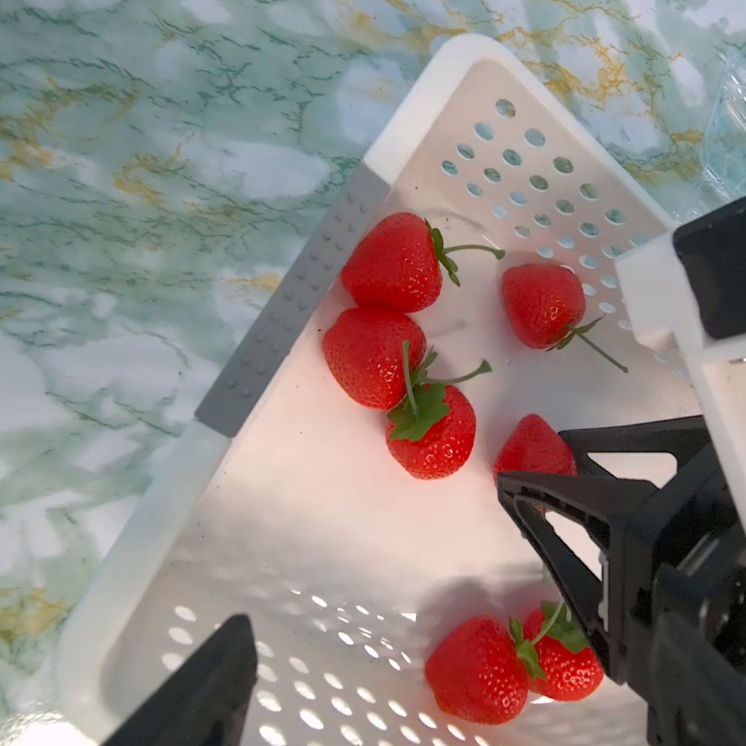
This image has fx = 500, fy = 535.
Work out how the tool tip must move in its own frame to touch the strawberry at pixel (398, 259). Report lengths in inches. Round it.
left: 1 inch, then up: 1 inch, then forward: 5 inches
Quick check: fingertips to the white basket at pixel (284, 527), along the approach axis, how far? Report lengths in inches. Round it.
4 inches
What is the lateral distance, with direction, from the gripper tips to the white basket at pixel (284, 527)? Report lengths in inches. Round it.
left: 3 inches
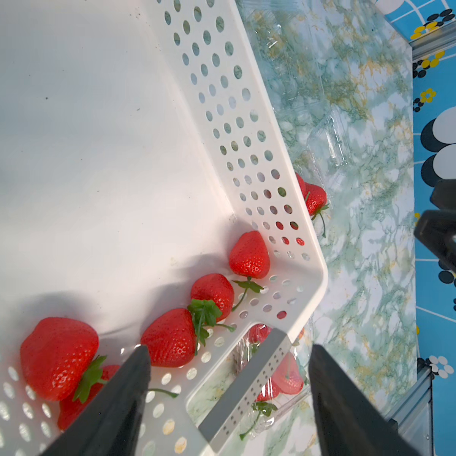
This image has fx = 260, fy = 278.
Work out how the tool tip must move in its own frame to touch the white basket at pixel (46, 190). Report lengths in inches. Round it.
left: 5 inches, then up: 1 inch, then forward: 4 inches
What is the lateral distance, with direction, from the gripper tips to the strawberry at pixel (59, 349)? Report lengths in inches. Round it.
left: 4 inches
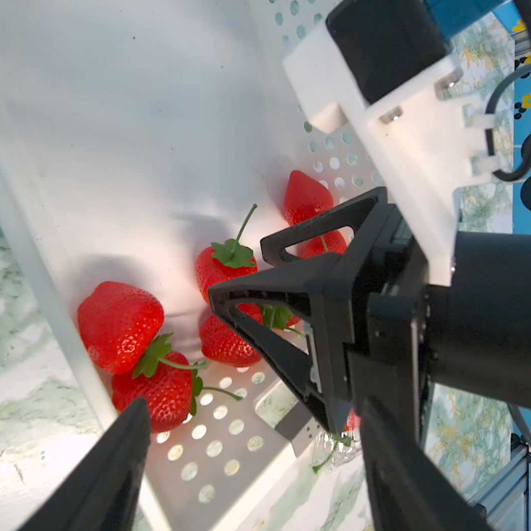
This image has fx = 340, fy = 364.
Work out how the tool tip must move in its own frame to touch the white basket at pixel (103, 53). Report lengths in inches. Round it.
left: 3 inches, then up: 3 inches, then forward: 6 inches
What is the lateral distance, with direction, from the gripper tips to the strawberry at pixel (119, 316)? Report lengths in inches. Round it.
left: 3 inches
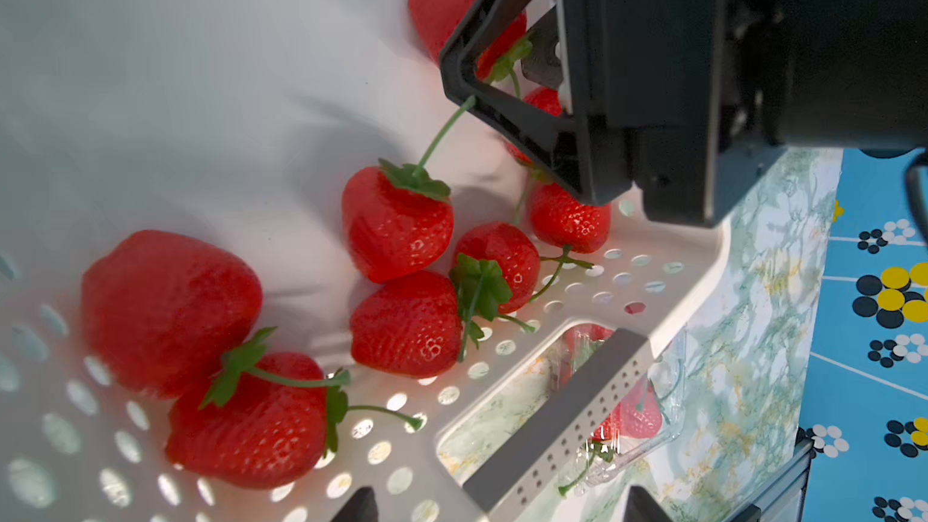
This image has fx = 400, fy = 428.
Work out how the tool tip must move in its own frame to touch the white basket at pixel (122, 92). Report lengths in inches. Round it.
left: 4 inches, then up: 3 inches, then forward: 2 inches
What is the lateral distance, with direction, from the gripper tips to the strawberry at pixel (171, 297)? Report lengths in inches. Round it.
left: 3 inches
